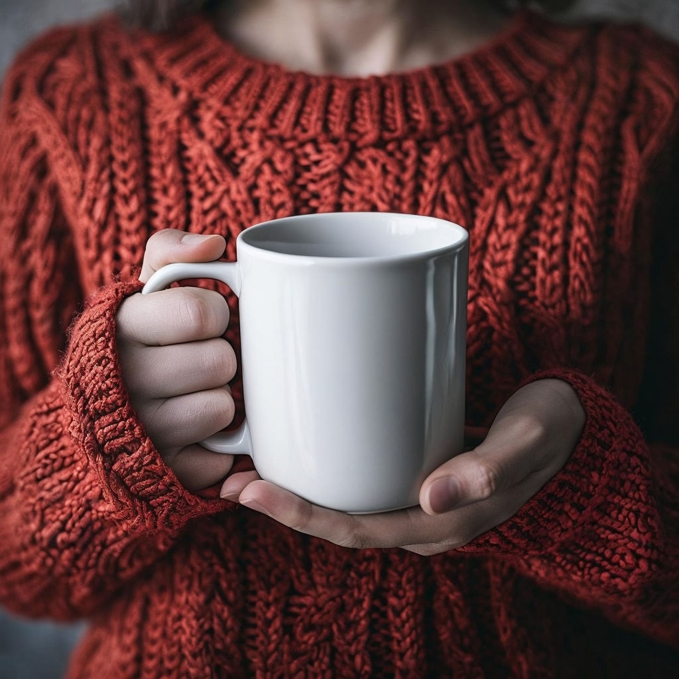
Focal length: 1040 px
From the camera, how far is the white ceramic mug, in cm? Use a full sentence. Seen from the camera, the white ceramic mug lies at a depth of 36.3 cm.
